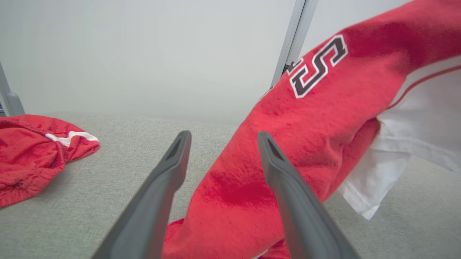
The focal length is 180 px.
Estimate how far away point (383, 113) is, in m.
0.172
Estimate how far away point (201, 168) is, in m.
0.278
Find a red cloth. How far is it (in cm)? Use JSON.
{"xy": [322, 124], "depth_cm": 15.2}
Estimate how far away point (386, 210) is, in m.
0.263
